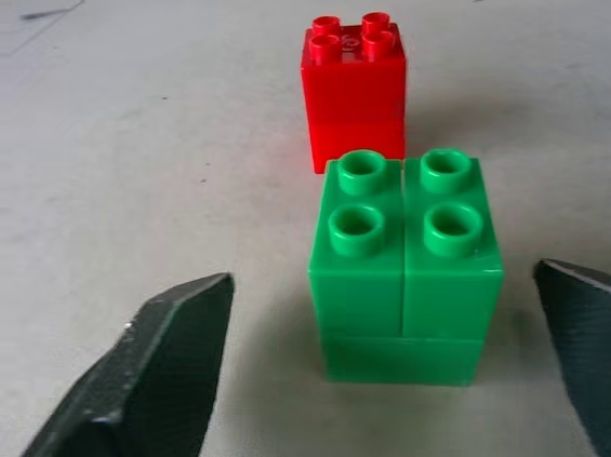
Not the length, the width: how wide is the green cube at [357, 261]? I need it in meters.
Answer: 0.016 m
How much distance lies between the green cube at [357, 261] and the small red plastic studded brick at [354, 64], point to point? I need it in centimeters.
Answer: 7.6 cm
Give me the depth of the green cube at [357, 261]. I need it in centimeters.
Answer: 7.4 cm
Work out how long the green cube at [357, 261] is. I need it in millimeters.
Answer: 38 mm
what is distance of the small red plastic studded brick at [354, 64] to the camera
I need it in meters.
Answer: 0.123 m
